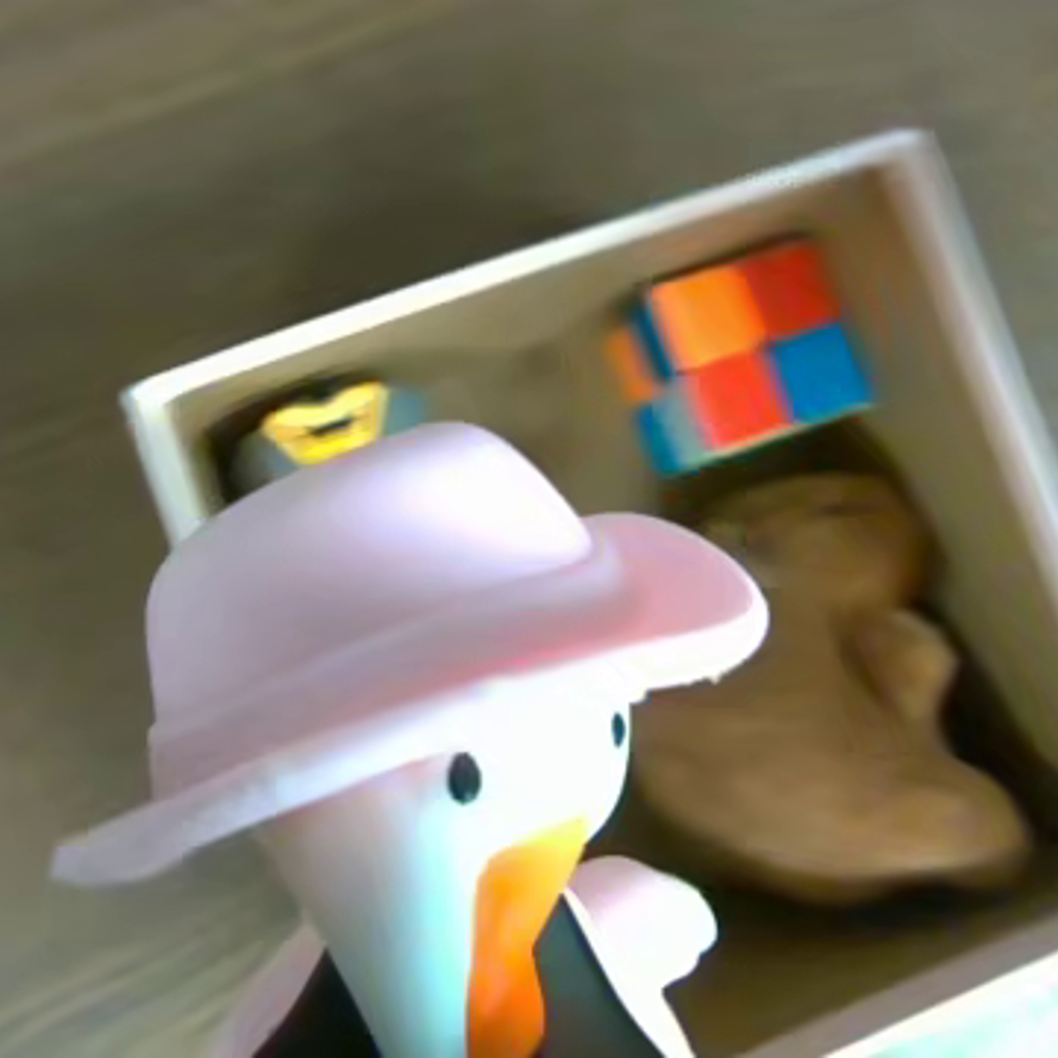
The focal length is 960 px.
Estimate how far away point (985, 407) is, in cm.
22.2
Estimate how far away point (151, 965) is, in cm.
28.9
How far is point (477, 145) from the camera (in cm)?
31.7
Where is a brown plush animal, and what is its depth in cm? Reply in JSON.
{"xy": [800, 774], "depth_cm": 23.1}
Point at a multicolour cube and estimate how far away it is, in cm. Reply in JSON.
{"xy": [730, 348], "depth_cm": 26.2}
